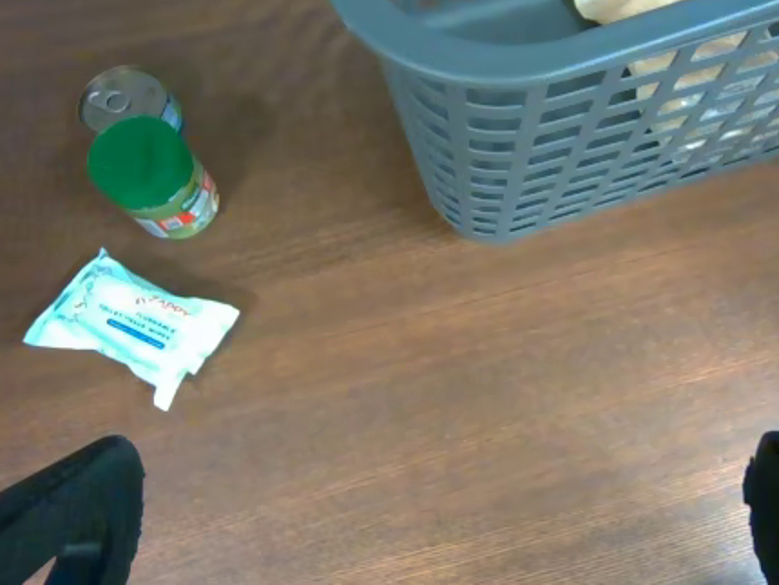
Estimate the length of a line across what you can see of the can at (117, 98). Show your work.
Physical size ≈ 7.7 cm
Edge pixels: (80, 98), (174, 98)
Size in pixels = 174 - 80 = 94 px
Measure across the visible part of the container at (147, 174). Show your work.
Physical size ≈ 6.1 cm
Edge pixels: (125, 208), (186, 147)
Size in pixels = sqrt((186 - 125)^2 + (208 - 147)^2) = 86 px
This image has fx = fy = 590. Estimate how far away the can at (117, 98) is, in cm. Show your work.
Depth = focal length * physical size / size in pixels = 590 * 7.7 / 94 = 48.3 cm
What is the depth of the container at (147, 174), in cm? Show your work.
Depth = focal length * physical size / size in pixels = 590 * 6.1 / 86 = 41.8 cm
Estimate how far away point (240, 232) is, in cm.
48.6
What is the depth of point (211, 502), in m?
0.408
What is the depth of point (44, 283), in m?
0.467
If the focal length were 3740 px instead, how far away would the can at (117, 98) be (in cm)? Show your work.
Depth = focal length * physical size / size in pixels = 3740 * 7.7 / 94 = 306.4 cm
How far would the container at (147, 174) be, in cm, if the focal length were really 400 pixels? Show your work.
Depth = focal length * physical size / size in pixels = 400 * 6.1 / 86 = 28.4 cm
